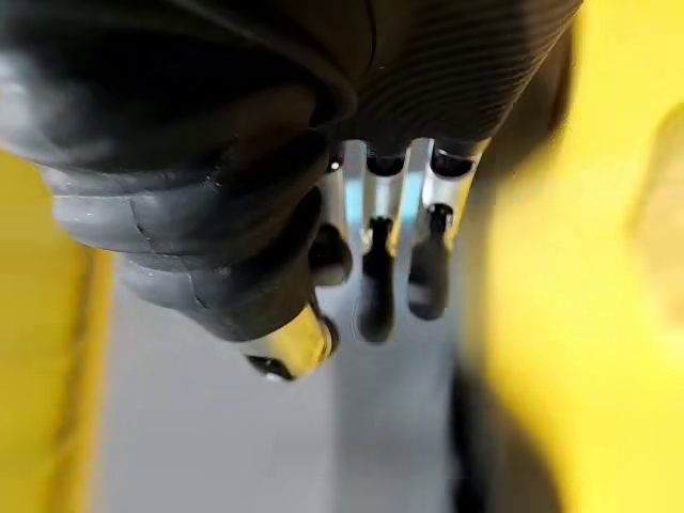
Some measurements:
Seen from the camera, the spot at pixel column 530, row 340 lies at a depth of 0.179 meters.
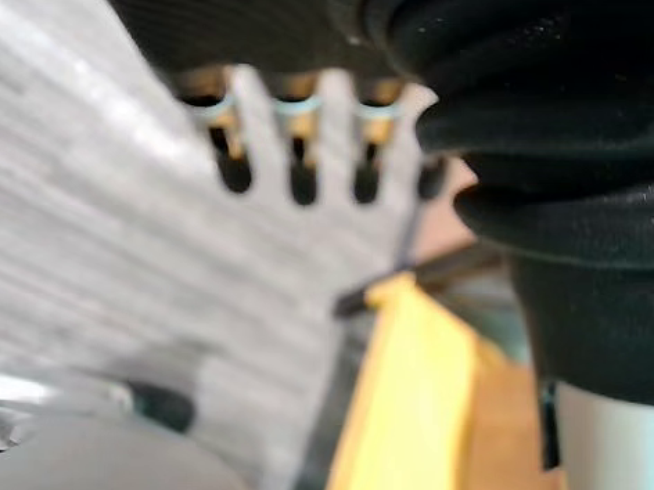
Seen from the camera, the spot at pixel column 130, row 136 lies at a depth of 0.643 meters.
